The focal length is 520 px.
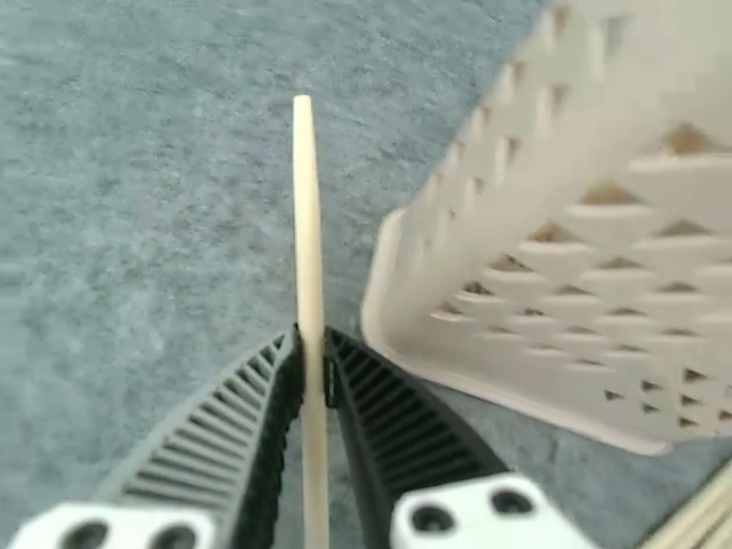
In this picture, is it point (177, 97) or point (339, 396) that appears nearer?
point (339, 396)

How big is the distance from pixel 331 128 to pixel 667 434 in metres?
0.177

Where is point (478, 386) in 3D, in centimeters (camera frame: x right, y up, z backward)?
(4.5, -4.3, -19.2)

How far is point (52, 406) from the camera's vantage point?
15.6 cm

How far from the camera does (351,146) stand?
231 millimetres

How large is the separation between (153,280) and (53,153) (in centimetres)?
5.8

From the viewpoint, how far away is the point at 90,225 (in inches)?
6.96

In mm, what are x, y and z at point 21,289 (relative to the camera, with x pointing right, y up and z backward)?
(-105, -6, -164)

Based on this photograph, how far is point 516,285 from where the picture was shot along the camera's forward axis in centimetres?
13.0

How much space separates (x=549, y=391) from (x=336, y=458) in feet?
0.256

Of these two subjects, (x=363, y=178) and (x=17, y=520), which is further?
(x=363, y=178)

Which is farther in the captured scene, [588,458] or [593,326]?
[588,458]

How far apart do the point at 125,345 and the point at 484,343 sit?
0.115 metres

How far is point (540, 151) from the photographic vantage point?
103 millimetres

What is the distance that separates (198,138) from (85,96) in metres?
0.043

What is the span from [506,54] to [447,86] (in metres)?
0.050

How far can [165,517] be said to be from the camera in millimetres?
73

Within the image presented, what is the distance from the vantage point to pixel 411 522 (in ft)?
0.239

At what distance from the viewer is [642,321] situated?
0.420ft

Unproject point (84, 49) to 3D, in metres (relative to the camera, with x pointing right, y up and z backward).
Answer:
(-0.108, 0.087, -0.206)

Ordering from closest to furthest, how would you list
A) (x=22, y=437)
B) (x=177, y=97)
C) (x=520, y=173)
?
(x=520, y=173)
(x=22, y=437)
(x=177, y=97)

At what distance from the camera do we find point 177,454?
0.089 metres

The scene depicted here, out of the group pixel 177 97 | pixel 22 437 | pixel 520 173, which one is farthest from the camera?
pixel 177 97
